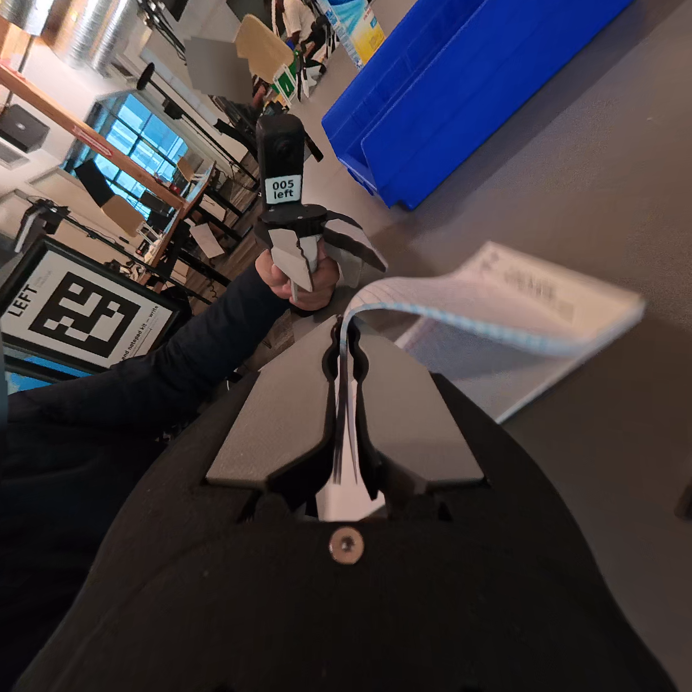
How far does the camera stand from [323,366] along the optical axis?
99mm

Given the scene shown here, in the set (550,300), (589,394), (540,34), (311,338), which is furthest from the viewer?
(540,34)

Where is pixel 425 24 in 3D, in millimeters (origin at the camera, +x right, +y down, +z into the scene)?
(106, -426, 385)

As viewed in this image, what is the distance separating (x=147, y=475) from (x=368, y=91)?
54.5 centimetres

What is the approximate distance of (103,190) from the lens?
6.400 ft

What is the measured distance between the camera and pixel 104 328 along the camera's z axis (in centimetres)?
70.4

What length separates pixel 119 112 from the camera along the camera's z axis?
4730mm

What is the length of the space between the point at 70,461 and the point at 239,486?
0.430 metres

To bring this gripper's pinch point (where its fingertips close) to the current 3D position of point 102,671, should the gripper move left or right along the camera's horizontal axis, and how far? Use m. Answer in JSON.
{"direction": "left", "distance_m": 0.031}

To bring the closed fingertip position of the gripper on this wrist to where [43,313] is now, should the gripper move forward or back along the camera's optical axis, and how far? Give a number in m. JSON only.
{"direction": "forward", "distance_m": 0.486}

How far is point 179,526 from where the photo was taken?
0.182ft

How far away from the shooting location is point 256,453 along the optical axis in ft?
0.227

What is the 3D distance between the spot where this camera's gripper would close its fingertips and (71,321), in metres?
0.816

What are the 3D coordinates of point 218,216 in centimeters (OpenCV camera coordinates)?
(-216.2, -218.6, 491.2)

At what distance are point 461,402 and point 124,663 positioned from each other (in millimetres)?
82

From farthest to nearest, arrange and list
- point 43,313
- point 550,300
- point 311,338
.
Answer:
point 43,313
point 550,300
point 311,338

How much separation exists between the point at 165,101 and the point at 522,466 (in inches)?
256.81

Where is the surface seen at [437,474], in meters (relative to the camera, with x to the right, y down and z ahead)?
(0.021, 0.029, 0.065)

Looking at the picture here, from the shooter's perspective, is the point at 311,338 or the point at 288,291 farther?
the point at 288,291

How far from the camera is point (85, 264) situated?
0.663m

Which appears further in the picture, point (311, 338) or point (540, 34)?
point (540, 34)

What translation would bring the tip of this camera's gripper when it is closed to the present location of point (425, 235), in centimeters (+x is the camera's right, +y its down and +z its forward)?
(8.7, -10.5, 16.1)

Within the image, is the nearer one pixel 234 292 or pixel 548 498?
pixel 548 498

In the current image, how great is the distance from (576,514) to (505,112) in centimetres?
36.9

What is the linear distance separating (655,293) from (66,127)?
5855 millimetres

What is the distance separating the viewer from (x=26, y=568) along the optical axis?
0.894ft

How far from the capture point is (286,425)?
0.252 ft
